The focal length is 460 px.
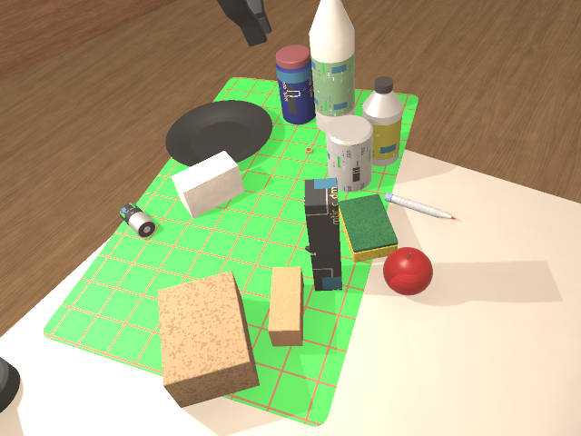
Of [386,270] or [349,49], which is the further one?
[349,49]

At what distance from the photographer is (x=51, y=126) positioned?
2493 mm

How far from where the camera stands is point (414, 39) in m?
2.683

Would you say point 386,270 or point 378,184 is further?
point 378,184

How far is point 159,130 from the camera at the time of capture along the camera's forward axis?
2363mm

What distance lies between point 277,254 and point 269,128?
28.9cm

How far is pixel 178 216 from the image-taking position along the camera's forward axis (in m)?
0.787

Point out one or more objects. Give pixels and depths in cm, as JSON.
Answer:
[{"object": "battery", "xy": [137, 220], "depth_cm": 74.6}, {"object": "plate", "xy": [219, 132], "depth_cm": 92.6}, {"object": "sponge", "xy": [367, 228], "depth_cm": 68.5}, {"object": "box", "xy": [286, 307], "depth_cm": 59.6}]

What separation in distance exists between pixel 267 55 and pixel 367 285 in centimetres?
235.5

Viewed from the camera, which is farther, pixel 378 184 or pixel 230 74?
pixel 230 74

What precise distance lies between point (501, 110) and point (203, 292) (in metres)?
2.020

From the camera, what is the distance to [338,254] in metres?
0.592

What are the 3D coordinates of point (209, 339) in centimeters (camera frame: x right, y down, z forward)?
(-9.7, 14.4, 54.8)

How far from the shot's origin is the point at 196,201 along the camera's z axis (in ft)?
2.487

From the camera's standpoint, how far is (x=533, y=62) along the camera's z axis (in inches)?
94.55

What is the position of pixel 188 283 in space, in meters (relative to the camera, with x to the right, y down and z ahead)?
(-0.134, 0.086, 0.604)

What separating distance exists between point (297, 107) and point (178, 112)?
1721mm

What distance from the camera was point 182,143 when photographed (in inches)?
35.66
